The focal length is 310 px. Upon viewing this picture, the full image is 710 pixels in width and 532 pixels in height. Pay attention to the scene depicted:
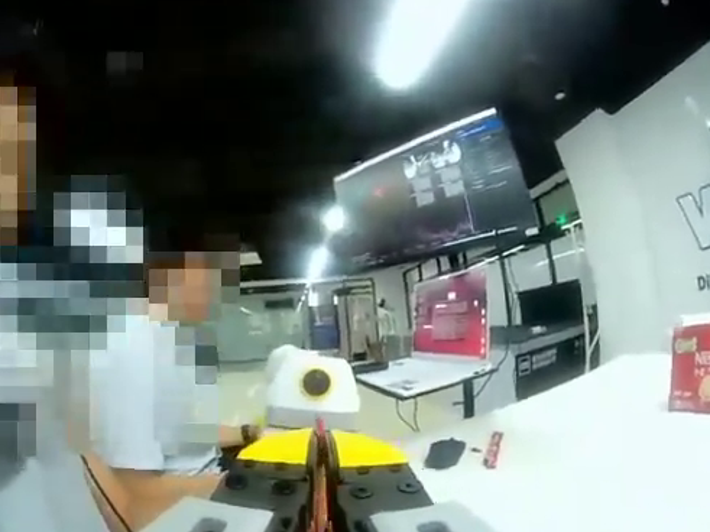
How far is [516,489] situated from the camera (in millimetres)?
304

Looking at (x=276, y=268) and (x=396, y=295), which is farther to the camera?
(x=396, y=295)

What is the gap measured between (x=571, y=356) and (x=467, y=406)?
2.10 meters

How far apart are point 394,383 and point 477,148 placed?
62.2 cm

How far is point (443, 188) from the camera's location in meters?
0.79

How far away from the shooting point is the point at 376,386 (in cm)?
66.9

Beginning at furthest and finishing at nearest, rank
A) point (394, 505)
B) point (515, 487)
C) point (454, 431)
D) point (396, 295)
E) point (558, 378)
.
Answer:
point (396, 295) > point (558, 378) > point (454, 431) > point (515, 487) > point (394, 505)

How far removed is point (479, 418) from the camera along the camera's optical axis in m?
0.65

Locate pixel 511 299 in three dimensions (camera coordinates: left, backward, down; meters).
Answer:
(-2.326, -4.108, 0.464)

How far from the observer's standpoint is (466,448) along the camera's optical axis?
48.7 cm

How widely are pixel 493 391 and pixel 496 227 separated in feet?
6.24

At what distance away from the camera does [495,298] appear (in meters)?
4.38

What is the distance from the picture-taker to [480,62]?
1744 mm

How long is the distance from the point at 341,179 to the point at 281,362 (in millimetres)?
868

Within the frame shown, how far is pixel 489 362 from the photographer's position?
66.9 centimetres

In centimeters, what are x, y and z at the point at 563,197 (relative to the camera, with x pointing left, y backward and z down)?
(-260.1, -309.8, -88.2)

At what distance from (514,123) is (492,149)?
7.583 feet

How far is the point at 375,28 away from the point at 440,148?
140.7 cm

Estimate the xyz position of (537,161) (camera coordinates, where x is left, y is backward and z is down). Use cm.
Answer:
(-211.5, -292.9, -122.0)

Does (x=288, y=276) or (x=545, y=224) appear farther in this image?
(x=288, y=276)

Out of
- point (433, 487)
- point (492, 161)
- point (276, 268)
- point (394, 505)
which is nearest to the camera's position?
point (394, 505)

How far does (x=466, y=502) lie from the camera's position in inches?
12.07

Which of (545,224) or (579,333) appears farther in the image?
(545,224)
